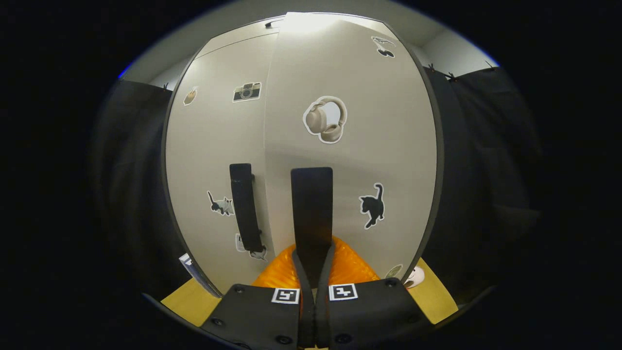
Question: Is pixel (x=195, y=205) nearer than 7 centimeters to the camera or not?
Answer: no

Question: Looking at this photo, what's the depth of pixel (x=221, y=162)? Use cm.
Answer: 17.2 centimeters

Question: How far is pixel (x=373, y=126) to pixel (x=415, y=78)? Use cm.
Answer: 13.2 centimeters

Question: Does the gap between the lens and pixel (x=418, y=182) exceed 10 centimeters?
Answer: yes

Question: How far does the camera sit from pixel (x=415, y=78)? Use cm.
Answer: 14.6 centimeters

